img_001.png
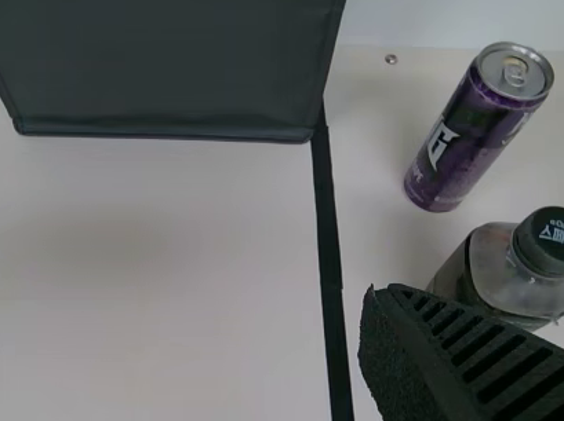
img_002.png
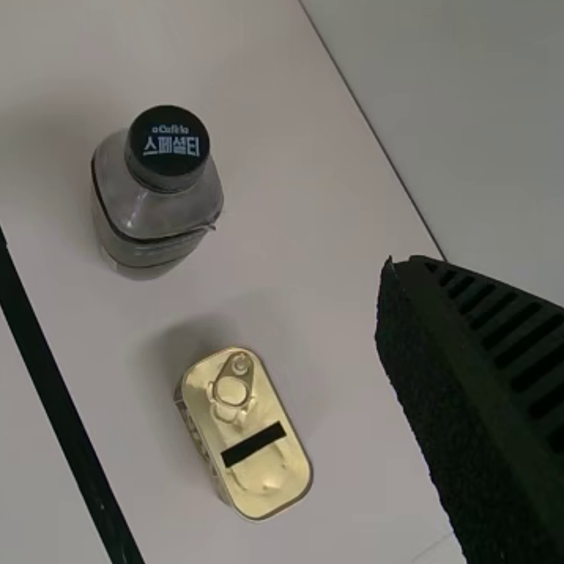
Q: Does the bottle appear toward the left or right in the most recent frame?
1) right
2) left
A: 2
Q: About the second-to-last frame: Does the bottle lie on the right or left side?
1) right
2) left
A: 1
